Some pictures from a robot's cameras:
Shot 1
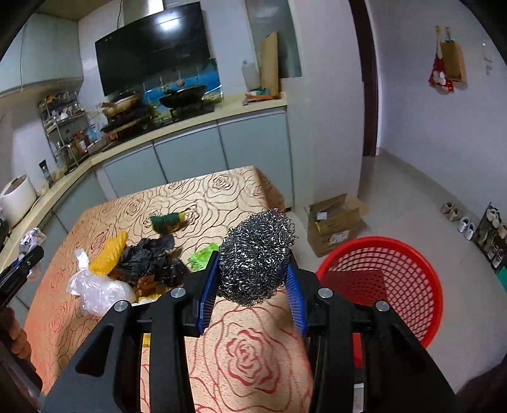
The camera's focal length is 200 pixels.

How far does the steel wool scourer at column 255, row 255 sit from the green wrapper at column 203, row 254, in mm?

approximately 194 mm

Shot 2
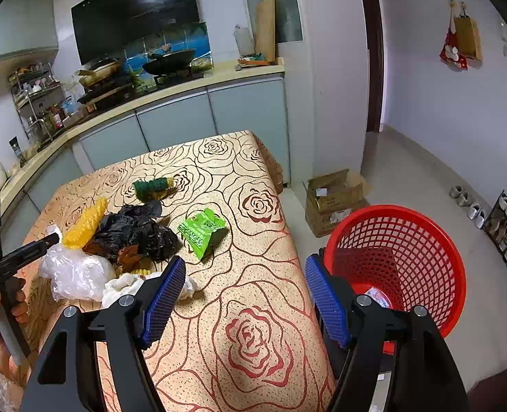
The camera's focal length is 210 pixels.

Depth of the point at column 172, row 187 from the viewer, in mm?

approximately 334 mm

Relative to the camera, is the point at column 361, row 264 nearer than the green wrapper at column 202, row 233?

no

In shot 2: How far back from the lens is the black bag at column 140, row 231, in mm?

approximately 217 mm

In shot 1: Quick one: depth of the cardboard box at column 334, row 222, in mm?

approximately 931 mm

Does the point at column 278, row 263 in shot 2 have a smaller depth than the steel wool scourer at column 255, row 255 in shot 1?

no

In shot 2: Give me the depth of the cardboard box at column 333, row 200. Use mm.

approximately 934 mm

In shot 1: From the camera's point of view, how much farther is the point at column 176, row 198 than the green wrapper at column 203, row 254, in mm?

approximately 193 mm

